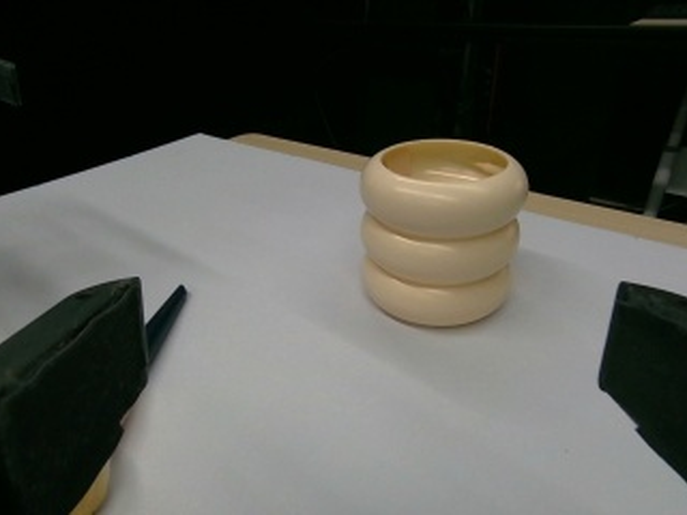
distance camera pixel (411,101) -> 147.7 centimetres
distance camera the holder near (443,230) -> 26.4 centimetres
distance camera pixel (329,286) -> 35.2 centimetres
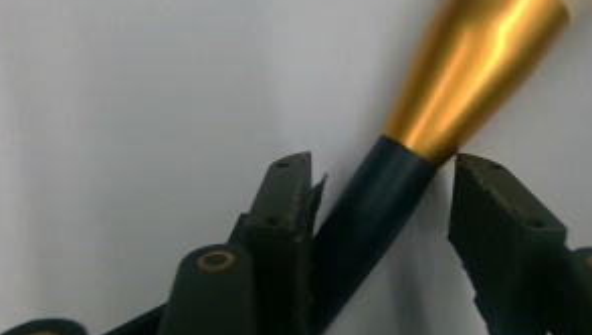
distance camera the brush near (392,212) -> 8.9 centimetres
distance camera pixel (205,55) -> 13.0 centimetres
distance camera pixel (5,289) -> 13.5 centimetres
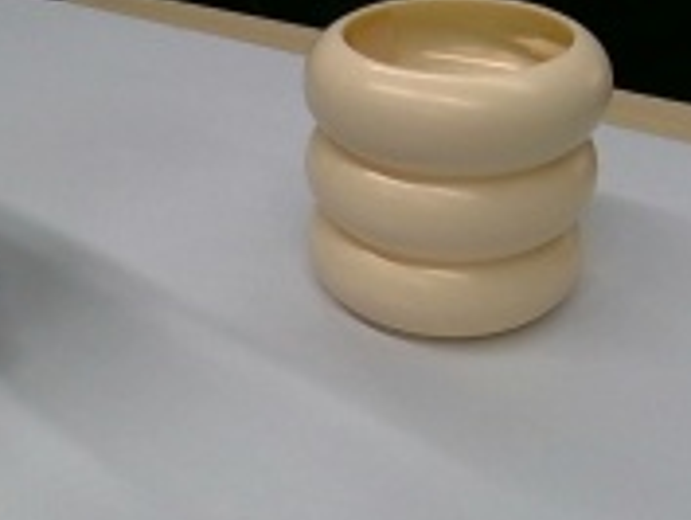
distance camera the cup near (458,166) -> 26.6 centimetres
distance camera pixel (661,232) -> 37.2 centimetres
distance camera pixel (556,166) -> 27.9 centimetres
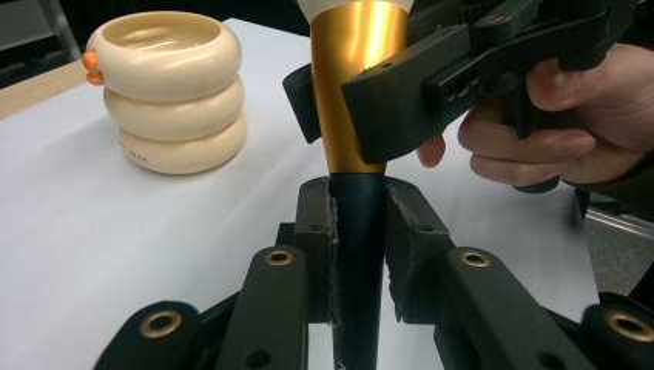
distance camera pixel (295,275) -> 6.3 centimetres
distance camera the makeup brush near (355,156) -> 8.6 centimetres
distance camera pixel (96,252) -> 21.5 centimetres
